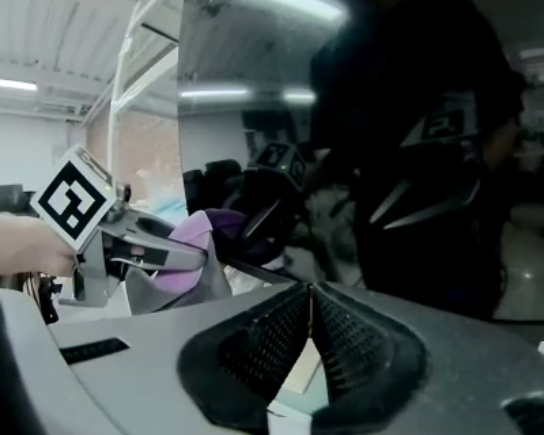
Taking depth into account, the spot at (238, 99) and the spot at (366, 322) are two hundred thirteen millimetres apart.
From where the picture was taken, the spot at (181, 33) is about two hundred fifty-three millimetres away.
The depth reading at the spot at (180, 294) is two hundred thirty-eight millimetres.
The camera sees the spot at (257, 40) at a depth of one hundred fifty-two millimetres.
